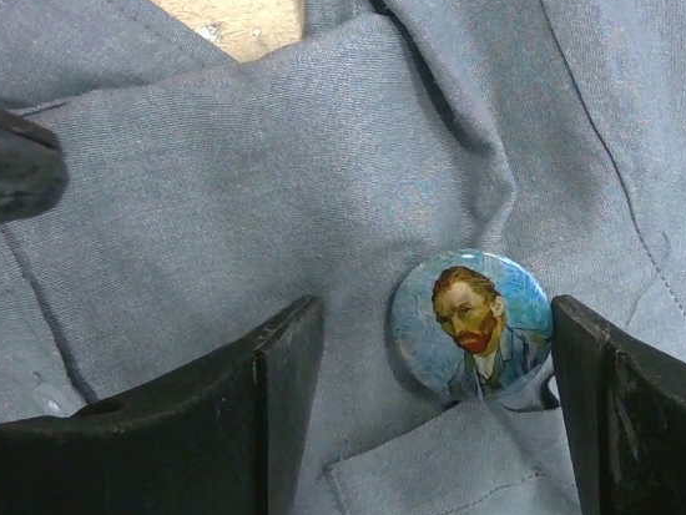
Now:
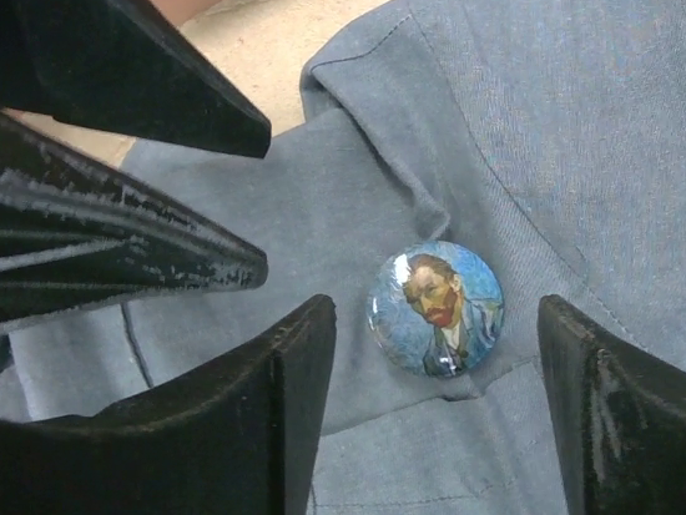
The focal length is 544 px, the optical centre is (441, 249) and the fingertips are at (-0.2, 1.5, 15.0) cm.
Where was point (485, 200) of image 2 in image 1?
[583, 173]
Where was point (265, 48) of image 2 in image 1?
out of view
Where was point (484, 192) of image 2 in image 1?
[583, 163]
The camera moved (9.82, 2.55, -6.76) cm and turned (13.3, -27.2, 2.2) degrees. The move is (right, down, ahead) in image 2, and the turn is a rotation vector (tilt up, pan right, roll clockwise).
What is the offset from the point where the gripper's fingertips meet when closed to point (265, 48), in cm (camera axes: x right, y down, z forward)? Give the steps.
Match in image 1: out of view, so can't triangulate
Estimated depth ≈ 22.4 cm
Right of the camera = (x − centre x) × depth / focal length = (265 − 441) × 22.4 / 544 = -7.2 cm
Down from the camera = (y − centre y) × depth / focal length = (48 − 249) × 22.4 / 544 = -8.3 cm
Offset = (right, down, depth) − fingertips = (-7.2, -8.3, 22.4) − (-0.2, 1.5, 15.0) = (-7.0, -9.8, 7.4) cm
Would closing now pinch that exact spot? no
